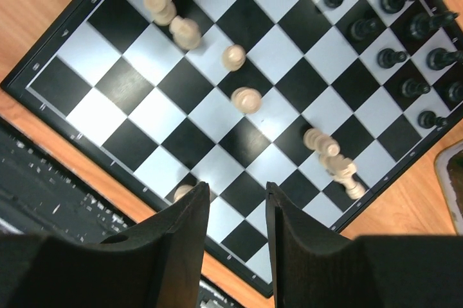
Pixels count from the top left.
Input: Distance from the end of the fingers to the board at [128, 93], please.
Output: It measures 4.6 inches.
